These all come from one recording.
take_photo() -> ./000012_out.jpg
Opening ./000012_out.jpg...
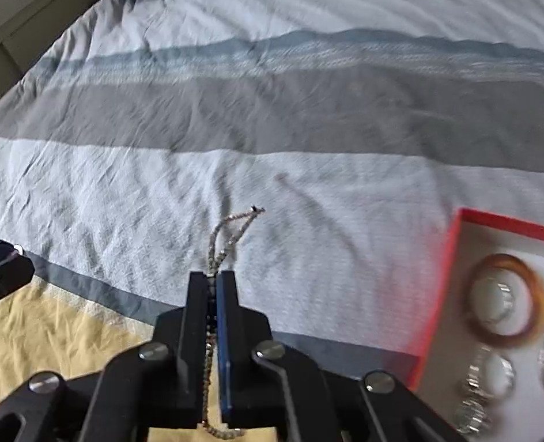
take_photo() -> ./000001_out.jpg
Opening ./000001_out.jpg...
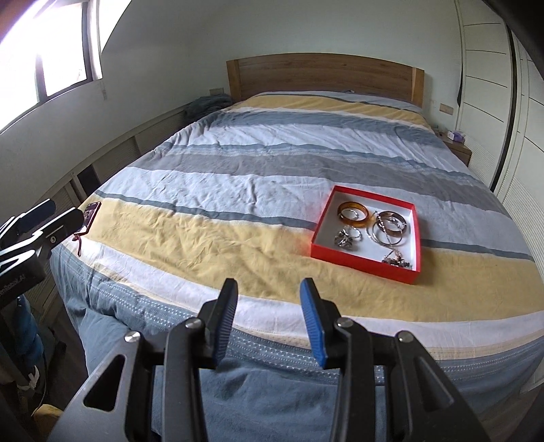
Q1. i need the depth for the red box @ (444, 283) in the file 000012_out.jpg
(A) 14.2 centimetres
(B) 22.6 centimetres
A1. B

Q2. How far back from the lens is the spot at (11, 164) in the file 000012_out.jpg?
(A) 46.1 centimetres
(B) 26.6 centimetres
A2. A

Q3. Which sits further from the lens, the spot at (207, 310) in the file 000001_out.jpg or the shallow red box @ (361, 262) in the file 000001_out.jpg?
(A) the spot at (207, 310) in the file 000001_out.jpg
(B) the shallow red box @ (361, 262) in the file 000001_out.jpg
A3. B

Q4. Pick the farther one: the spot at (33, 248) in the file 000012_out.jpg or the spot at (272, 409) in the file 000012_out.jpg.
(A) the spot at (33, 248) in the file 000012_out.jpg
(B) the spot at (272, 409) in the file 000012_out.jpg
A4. A

